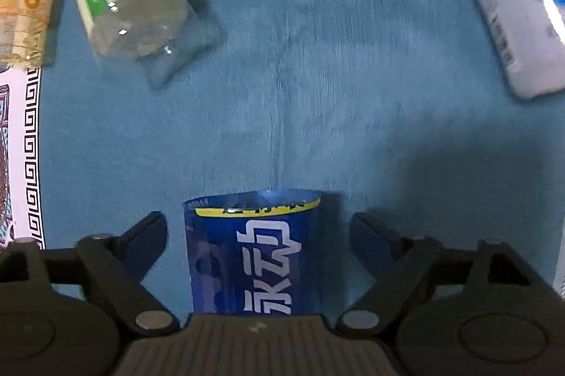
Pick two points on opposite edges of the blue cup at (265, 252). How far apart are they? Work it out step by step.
Physical span: about 5.0 cm
Edges: (187, 252), (311, 252)
Span in pixels = 311 - 187 = 124 px
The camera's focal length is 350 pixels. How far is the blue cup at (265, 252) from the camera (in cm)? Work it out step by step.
Depth = focal length * physical span / span in pixels = 350 * 5.0 / 124 = 14.1 cm
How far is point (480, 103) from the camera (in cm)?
15.1
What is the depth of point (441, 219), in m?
0.159
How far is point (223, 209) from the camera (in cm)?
13.4
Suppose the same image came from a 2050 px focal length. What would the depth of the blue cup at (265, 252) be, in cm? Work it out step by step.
Depth = focal length * physical span / span in pixels = 2050 * 5.0 / 124 = 82.7 cm
